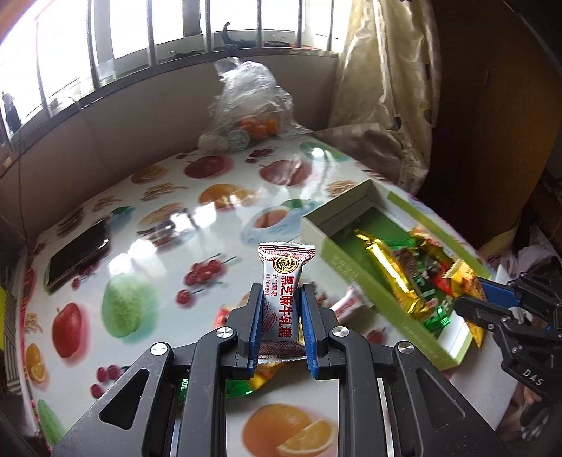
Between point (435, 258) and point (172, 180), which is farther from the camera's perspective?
point (172, 180)

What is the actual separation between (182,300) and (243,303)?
0.227 feet

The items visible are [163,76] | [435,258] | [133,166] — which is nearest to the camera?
[435,258]

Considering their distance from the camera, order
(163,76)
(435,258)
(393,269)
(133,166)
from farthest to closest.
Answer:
(133,166) > (163,76) > (435,258) > (393,269)

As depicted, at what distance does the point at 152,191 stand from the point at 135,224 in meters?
0.083

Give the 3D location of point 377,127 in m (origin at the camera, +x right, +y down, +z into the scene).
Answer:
(0.301, -0.336, 0.559)

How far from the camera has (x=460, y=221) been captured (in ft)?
2.333

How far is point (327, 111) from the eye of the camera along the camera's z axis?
0.656m

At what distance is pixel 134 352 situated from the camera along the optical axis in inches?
6.60

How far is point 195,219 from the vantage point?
29.3cm

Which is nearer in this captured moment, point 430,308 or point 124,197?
point 430,308

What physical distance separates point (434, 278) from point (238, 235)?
0.259 meters

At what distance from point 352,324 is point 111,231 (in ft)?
1.232

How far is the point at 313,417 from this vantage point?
0.457 feet

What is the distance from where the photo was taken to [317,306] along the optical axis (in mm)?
97

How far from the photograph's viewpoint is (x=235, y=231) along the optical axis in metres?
0.280

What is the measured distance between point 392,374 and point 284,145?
1.498 ft

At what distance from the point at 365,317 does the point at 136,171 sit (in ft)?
1.753

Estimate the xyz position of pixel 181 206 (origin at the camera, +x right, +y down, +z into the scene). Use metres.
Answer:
(-0.154, -0.047, 0.314)

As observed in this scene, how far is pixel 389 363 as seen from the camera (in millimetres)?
62

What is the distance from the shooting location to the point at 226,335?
0.251 feet

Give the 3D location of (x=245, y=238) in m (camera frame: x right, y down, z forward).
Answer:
(-0.043, 0.003, 0.272)

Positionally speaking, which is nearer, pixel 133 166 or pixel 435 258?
pixel 435 258
